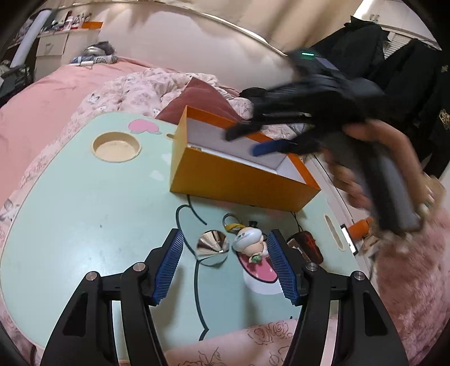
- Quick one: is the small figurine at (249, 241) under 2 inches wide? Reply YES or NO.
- YES
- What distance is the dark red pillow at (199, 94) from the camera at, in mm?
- approx. 395 millimetres
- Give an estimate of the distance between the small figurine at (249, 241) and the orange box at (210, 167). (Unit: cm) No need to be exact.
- approx. 9 centimetres
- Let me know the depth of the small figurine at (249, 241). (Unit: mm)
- approx. 174 millimetres
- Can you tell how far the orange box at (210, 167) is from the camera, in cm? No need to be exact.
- approx. 19 centimetres
